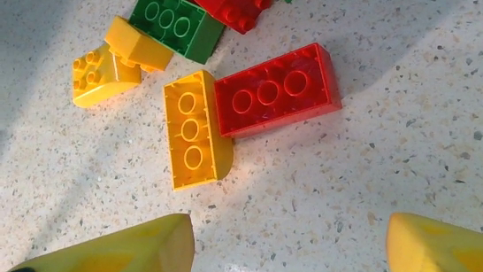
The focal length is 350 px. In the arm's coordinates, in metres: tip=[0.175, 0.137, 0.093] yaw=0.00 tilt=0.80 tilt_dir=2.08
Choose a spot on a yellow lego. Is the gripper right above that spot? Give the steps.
Yellow lego: pixel (201, 154)
Spot straight below the gripper: (368, 207)
Gap right in the image ≈ -0.087 m
Gap up in the image ≈ 0.027 m
Image right, in the arm's axes = (cos(yaw), sin(yaw)) = (cos(0.00), sin(0.00)) = (1.000, 0.000)
Image up, in the arm's axes = (-sin(yaw), cos(yaw)) = (0.000, 1.000)
Move = gap right × image right + gap up × image up = -0.087 × (1.000, 0.000) + 0.027 × (0.000, 1.000) = (-0.087, 0.027) m
Target = tip + move = (0.175, 0.137) + (-0.087, 0.027) = (0.088, 0.164) m
Length of the move = √((-0.087)² + 0.027²) = 0.091 m
Lined up (within 0.02 m)? 0.091 ≥ 0.02, so no
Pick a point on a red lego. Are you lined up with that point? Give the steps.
Red lego: pixel (292, 88)
Spot straight below the gripper: (368, 207)
Gap right in the image ≈ -0.029 m
Gap up in the image ≈ 0.058 m
Image right, in the arm's axes = (cos(yaw), sin(yaw)) = (cos(0.00), sin(0.00)) = (1.000, 0.000)
Image up, in the arm's axes = (-sin(yaw), cos(yaw)) = (0.000, 1.000)
Move = gap right × image right + gap up × image up = -0.029 × (1.000, 0.000) + 0.058 × (0.000, 1.000) = (-0.029, 0.058) m
Target = tip + move = (0.175, 0.137) + (-0.029, 0.058) = (0.146, 0.195) m
Length of the move = √((-0.029)² + 0.058²) = 0.065 m
Lined up (within 0.02 m)? 0.065 ≥ 0.02, so no
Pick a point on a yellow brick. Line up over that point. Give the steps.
Yellow brick: pixel (101, 77)
Spot straight below the gripper: (368, 207)
Gap right in the image ≈ -0.185 m
Gap up in the image ≈ 0.087 m
Image right, in the arm's axes = (cos(yaw), sin(yaw)) = (cos(0.00), sin(0.00)) = (1.000, 0.000)
Image up, in the arm's axes = (-sin(yaw), cos(yaw)) = (0.000, 1.000)
Move = gap right × image right + gap up × image up = -0.185 × (1.000, 0.000) + 0.087 × (0.000, 1.000) = (-0.185, 0.087) m
Target = tip + move = (0.175, 0.137) + (-0.185, 0.087) = (-0.010, 0.224) m
Length of the move = √((-0.185)² + 0.087²) = 0.204 m
Lined up already (within 0.02 m)? 0.204 ≥ 0.02, so no
